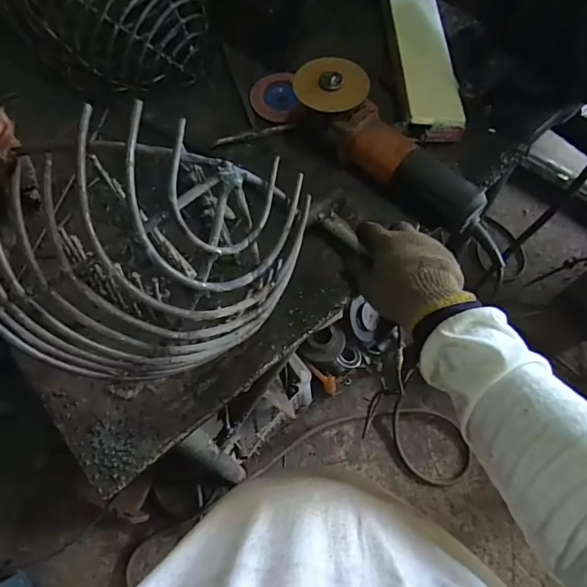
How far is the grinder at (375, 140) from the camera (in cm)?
56.5
